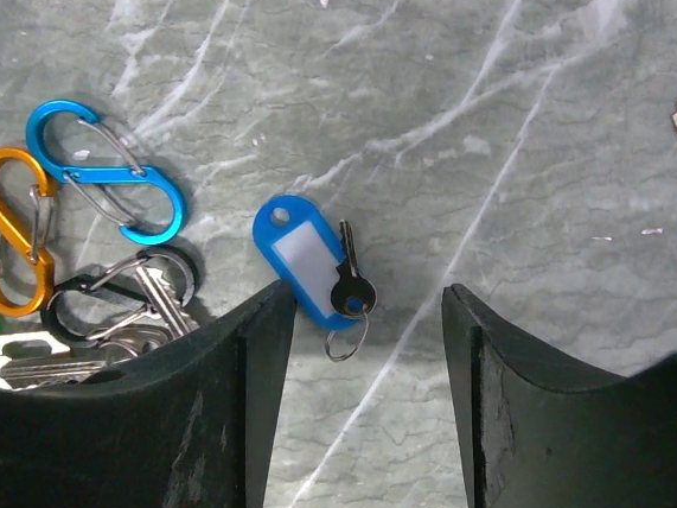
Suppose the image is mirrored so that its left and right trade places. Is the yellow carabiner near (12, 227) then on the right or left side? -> right
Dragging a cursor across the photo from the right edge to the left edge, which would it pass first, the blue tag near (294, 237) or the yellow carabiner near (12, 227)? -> the blue tag
